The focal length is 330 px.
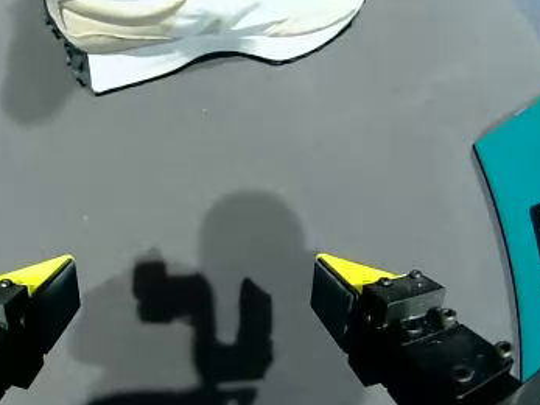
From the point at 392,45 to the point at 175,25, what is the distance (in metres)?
0.23

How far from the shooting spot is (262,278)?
0.23m

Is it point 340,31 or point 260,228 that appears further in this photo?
point 340,31

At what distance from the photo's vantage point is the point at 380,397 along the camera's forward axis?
0.23m

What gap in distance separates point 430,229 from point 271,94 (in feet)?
0.59

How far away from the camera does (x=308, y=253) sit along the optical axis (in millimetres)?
238

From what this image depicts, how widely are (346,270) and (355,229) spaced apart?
14.2cm

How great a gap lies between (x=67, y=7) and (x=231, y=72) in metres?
0.14

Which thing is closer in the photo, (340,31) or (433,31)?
(340,31)

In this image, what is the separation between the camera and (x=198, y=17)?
192 mm

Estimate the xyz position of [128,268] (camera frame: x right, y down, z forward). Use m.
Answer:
(-0.094, 0.048, 0.210)

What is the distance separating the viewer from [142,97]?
0.23 m

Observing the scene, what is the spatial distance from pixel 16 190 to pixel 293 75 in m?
0.25

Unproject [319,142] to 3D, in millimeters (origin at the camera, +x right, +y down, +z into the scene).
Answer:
(40, -46, 258)

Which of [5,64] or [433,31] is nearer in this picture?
[5,64]

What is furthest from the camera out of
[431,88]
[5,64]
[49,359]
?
[431,88]

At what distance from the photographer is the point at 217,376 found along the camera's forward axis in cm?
20.8

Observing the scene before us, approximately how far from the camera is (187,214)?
0.741 ft

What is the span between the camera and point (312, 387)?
0.721ft

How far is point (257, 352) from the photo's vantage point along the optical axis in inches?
8.54

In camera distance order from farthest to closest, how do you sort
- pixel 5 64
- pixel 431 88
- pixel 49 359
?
pixel 431 88 → pixel 5 64 → pixel 49 359

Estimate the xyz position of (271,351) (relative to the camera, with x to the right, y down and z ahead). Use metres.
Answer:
(0.006, 0.106, 0.219)

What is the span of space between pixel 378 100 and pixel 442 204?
111 mm
